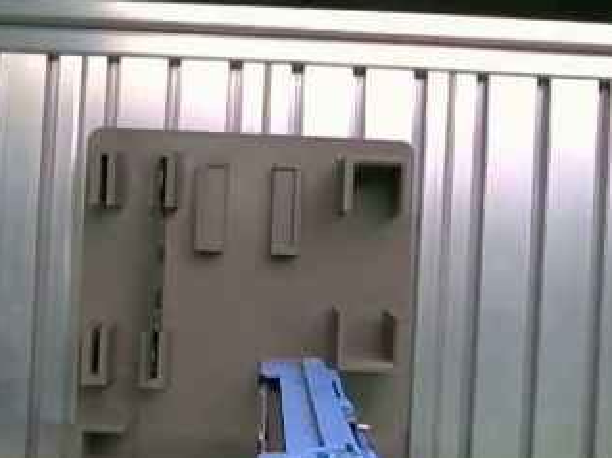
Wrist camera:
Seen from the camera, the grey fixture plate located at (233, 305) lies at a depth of 0.476 metres.
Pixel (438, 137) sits 0.493 metres from the camera.
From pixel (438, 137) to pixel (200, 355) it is 0.206 metres.
